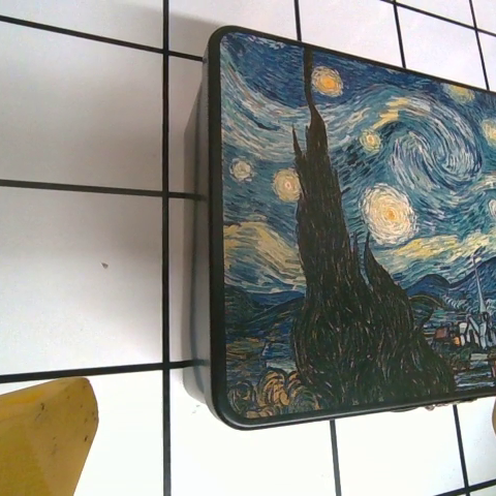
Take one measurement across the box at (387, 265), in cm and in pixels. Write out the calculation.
True span ≈ 17.5 cm
Opposite edges: (361, 59), (405, 408)
Apparent span = √((405 - 361)² + (408 - 59)²) = 352 px
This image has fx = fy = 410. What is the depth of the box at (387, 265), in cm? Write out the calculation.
Depth = focal length · true span / apparent span = 410 · 17.5 / 352 = 20.4 cm
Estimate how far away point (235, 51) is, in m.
0.188
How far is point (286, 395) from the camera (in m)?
0.159
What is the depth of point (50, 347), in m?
0.206
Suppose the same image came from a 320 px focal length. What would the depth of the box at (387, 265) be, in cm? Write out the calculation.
Depth = focal length · true span / apparent span = 320 · 17.5 / 352 = 15.9 cm
